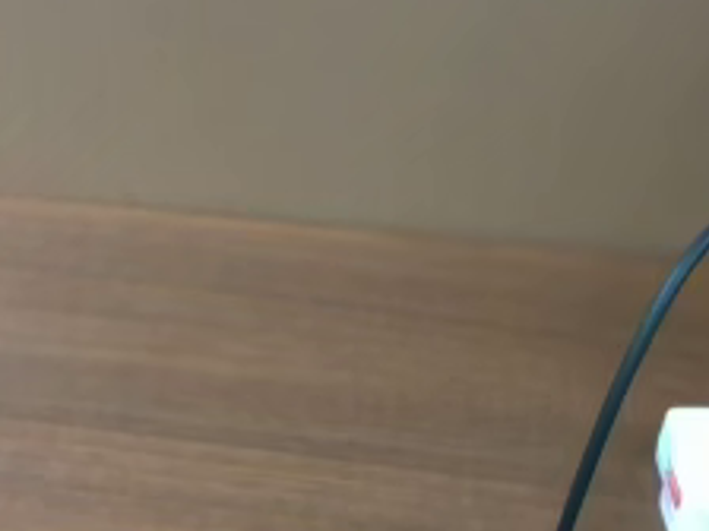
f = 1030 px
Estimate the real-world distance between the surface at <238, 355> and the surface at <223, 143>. 179 millimeters
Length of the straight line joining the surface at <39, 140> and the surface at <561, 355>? 344 millimeters
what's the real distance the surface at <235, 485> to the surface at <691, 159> 361 millimeters
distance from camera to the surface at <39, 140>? 634 millimeters
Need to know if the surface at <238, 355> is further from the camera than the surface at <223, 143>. no
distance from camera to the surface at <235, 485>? 406 millimeters
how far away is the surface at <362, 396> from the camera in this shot 473 millimeters
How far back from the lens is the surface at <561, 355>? 520 millimeters
